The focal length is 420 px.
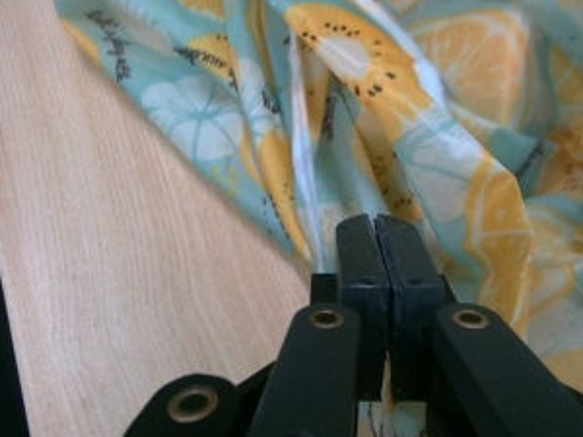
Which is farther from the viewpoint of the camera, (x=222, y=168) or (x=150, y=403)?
(x=222, y=168)

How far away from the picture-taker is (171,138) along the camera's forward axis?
149 millimetres

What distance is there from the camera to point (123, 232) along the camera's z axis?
0.479ft

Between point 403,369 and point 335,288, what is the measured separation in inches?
0.84

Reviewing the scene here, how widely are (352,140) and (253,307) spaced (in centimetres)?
5.8

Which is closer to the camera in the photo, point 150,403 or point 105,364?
point 150,403

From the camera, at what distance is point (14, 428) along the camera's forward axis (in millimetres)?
187

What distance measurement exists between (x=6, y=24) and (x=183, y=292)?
0.485 feet

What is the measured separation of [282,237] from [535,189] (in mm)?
83

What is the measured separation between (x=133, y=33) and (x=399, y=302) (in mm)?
149

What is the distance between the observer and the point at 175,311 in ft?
0.436

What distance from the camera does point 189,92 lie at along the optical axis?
15.7cm

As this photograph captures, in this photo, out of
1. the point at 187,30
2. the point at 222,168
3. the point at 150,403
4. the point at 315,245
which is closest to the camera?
the point at 150,403

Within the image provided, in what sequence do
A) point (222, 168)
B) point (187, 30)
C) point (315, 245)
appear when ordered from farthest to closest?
point (187, 30), point (222, 168), point (315, 245)

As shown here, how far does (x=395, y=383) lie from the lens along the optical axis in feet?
0.255

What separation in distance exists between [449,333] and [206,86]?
12.7 cm

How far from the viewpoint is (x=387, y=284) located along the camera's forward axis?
7.9 cm

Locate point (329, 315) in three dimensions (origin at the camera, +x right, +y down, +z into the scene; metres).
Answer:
(0.007, 0.017, 0.073)

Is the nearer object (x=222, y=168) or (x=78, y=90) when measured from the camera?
(x=222, y=168)

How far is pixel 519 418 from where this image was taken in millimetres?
47

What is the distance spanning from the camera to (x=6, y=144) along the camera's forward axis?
0.167 meters

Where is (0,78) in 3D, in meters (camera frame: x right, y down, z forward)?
(-0.115, -0.056, 0.180)

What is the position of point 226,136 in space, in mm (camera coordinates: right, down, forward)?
(-21, -27, 144)
